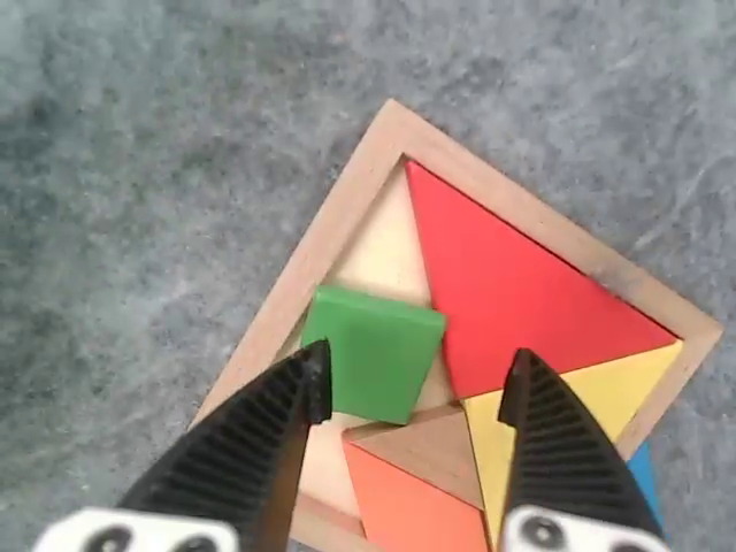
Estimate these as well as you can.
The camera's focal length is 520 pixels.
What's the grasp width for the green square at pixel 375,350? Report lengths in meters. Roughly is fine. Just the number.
0.04

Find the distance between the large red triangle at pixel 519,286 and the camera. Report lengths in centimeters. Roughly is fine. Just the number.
14

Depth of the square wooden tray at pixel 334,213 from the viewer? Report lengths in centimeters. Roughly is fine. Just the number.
14

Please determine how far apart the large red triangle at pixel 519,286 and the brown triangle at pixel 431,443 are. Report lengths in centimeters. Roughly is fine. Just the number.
5

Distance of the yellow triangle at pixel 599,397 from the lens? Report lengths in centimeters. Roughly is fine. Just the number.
15

